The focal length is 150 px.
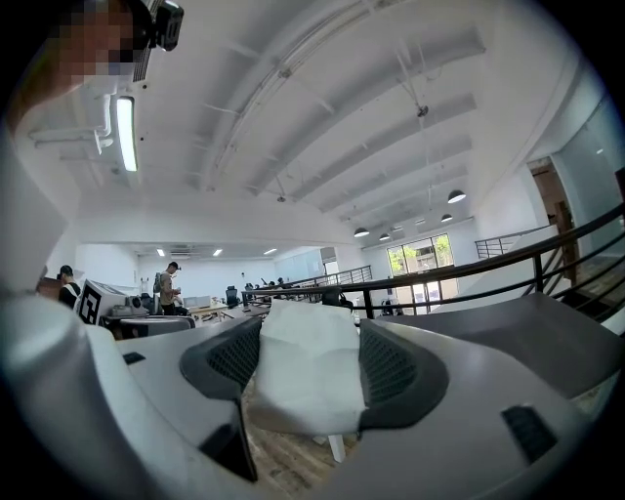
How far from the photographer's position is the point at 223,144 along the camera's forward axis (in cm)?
194.7

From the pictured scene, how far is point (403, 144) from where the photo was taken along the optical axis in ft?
9.47

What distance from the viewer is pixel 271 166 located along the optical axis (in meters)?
3.22

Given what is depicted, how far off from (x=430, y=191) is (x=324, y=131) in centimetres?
477.2

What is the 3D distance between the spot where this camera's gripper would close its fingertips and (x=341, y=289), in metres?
1.22

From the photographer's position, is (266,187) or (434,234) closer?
(266,187)

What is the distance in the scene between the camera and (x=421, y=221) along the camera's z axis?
5.71 m

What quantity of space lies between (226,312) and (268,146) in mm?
3267

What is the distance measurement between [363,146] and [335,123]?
1345 mm

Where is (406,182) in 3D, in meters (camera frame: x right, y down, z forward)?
(3.335, -2.364, 4.426)

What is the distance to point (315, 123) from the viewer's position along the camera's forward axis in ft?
7.47

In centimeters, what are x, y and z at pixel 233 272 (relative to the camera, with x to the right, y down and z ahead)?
(-366.9, 111.3, 649.4)

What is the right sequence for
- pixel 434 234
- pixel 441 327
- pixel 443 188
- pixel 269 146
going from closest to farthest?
pixel 441 327 < pixel 269 146 < pixel 443 188 < pixel 434 234

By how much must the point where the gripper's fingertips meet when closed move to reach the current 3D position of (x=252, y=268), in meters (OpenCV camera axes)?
(-2.782, 0.828, 6.577)

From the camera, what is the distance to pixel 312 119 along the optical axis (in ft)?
7.18

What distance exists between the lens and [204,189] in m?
2.92

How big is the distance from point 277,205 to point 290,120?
272.7 centimetres

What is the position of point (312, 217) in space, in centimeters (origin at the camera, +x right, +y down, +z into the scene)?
(5.1, -124.6, 566.0)

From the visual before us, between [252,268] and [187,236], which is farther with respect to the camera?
[252,268]

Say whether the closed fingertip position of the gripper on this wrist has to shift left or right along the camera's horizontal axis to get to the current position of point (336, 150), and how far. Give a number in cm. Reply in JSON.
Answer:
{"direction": "right", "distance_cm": 60.4}

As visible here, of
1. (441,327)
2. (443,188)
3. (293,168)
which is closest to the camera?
(441,327)

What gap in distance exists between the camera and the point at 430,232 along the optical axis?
5544 mm

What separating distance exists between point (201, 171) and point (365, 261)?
723.6 centimetres

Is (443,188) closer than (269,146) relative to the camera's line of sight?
No

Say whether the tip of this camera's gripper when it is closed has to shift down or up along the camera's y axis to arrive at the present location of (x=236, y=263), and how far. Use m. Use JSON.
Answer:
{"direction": "down", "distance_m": 0.608}

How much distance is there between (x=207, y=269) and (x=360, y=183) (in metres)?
7.42

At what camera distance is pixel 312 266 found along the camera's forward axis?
6265mm
